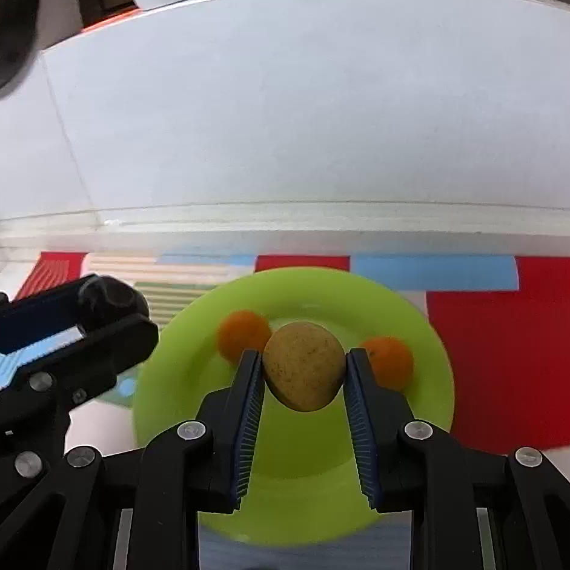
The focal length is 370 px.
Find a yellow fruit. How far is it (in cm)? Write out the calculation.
Position in the image: (303, 355)
Edge pixels: (304, 321), (304, 411)
Apparent span = 411 − 321 = 90 px
Actual span ≈ 2.8 cm
Depth = focal length × actual span / apparent span = 370 × 2.8 / 90 = 11.5 cm
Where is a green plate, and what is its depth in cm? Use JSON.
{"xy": [303, 492], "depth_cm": 18.8}
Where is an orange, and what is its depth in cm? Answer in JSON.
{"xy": [390, 358], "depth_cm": 22.3}
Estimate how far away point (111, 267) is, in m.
0.36
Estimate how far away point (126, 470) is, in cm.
6.5
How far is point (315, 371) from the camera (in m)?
0.11
